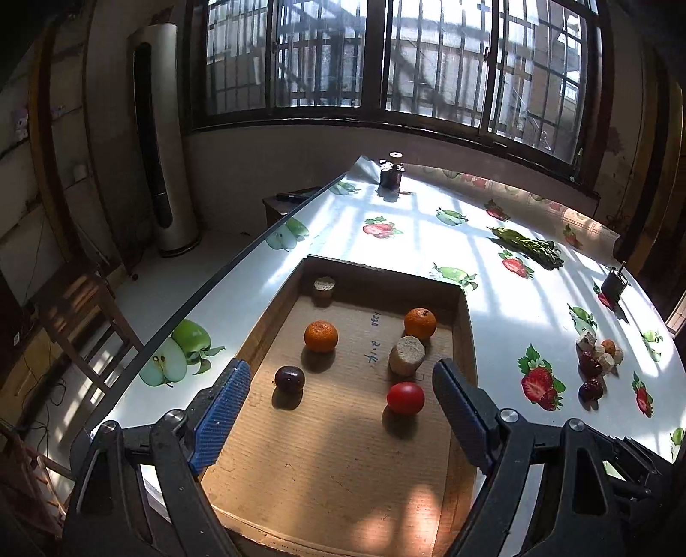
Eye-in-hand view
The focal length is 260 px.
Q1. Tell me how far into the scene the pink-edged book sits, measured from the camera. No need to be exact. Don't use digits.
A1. not found

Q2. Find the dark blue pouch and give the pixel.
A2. dark blue pouch not found

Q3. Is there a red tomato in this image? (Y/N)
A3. Y

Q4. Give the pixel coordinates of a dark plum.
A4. [290, 379]

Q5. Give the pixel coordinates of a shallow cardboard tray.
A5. [465, 343]

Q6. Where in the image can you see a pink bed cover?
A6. not in view

